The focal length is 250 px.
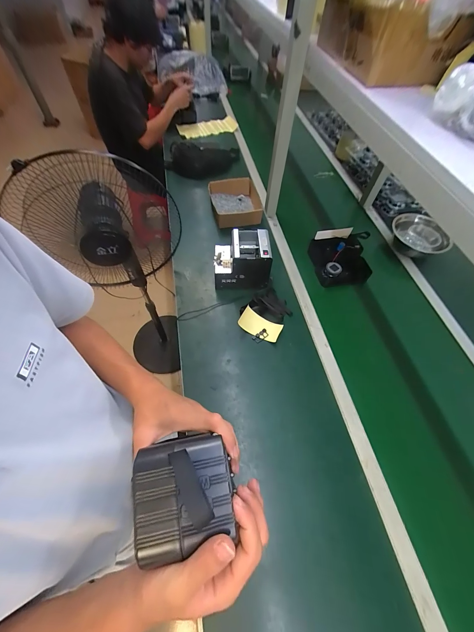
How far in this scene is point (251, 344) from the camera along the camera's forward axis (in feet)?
2.475

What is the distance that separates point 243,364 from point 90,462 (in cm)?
50.0

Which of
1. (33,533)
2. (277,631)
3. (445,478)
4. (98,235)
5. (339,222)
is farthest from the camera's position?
(339,222)

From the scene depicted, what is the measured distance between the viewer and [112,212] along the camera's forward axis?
728 mm

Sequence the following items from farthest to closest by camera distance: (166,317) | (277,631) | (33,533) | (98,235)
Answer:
(166,317) → (98,235) → (277,631) → (33,533)

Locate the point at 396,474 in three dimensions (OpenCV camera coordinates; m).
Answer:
(0.516, 0.513, 0.813)

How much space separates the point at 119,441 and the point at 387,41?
0.758 m

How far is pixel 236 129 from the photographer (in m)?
1.556

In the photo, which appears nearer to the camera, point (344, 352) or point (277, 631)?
point (277, 631)

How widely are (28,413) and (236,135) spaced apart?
5.764 ft

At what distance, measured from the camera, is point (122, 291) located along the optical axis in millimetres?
1037

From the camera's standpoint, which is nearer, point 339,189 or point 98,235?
point 98,235

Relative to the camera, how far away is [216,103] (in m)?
1.846

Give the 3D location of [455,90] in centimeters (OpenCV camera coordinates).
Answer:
(31.7, -32.6, 36.4)

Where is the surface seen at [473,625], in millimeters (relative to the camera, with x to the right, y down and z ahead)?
(563, 738, 600)

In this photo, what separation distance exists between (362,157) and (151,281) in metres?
1.397

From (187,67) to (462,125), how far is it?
2484 millimetres

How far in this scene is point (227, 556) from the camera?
20.0 centimetres

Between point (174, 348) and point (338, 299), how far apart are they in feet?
3.602

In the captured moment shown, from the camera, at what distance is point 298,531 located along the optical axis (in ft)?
1.765

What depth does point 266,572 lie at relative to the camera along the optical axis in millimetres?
492

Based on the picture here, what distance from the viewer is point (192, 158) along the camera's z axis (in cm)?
123.5
